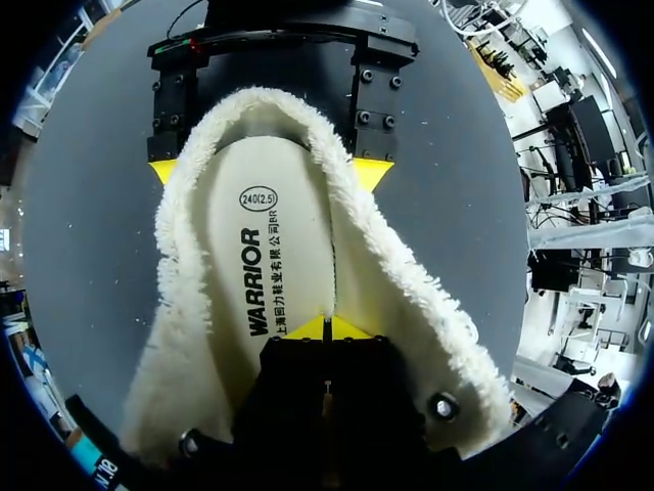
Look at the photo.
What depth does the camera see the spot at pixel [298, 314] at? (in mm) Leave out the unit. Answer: 97
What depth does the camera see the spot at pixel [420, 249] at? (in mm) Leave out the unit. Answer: 133
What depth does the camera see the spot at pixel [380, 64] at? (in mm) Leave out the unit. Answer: 73
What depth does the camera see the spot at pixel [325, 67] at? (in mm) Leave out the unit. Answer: 123
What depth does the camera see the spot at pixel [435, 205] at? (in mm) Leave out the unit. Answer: 137
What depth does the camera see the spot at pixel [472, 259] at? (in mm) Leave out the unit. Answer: 144
